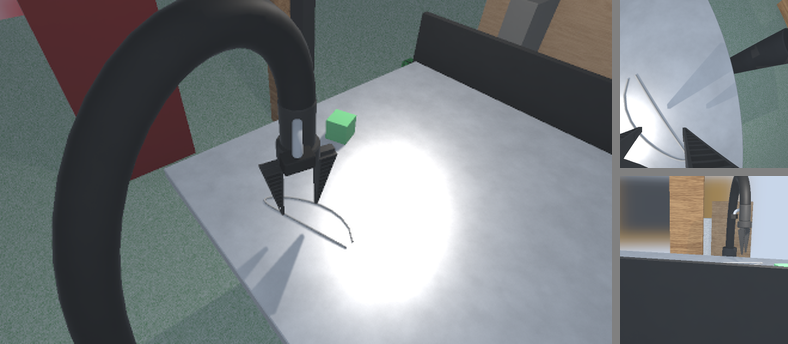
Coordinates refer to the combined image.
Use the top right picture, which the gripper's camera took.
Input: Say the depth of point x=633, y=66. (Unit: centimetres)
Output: 18.5
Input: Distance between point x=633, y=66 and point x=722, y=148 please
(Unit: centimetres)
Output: 23.9
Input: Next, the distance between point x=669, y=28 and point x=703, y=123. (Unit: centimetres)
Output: 19.0
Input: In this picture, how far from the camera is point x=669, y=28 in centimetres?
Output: 19.9
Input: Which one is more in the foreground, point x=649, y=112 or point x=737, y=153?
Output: point x=649, y=112
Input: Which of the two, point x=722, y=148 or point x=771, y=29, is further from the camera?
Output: point x=771, y=29
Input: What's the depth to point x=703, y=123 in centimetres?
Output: 20.9
